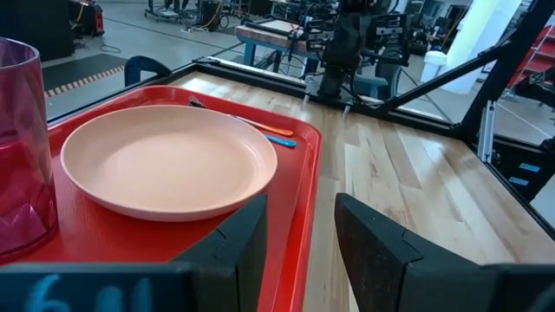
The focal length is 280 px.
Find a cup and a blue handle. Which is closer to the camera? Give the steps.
Cup: at (28, 194), depth ≈ 22.4 cm
Blue handle: at (284, 142), depth ≈ 49.9 cm
Comparison: 22.4 < 49.9
Closer: cup
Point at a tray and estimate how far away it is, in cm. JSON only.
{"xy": [101, 237], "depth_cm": 26.5}
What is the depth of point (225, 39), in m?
5.070
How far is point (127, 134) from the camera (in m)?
0.399
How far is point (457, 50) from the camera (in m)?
4.357
